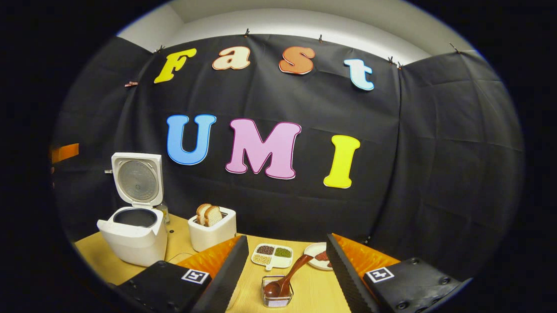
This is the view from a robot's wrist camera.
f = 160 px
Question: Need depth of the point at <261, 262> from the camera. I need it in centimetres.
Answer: That's 46.7 centimetres.

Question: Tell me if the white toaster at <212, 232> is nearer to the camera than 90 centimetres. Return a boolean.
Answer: true

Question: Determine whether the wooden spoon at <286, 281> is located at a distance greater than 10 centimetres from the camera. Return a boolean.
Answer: true

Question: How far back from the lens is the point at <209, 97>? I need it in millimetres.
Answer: Somewhere near 789 millimetres.

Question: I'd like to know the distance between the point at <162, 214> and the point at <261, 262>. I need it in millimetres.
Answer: Roughly 443 millimetres.

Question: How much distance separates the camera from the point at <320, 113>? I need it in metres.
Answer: Its depth is about 0.774 metres.

